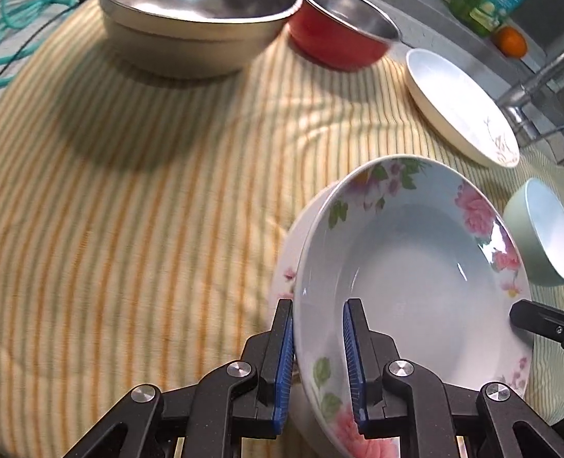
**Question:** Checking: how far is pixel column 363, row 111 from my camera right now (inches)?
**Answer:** About 10.0 inches.

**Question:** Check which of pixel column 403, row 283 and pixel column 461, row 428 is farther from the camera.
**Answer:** Pixel column 403, row 283.

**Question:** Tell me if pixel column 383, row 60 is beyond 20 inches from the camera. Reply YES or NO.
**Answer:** NO.

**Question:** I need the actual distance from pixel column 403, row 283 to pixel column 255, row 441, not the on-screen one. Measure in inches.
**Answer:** About 4.6 inches.

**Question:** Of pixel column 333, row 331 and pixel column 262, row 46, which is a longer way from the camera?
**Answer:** Pixel column 262, row 46.

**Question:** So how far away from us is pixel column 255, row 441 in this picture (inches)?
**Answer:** About 5.4 inches.

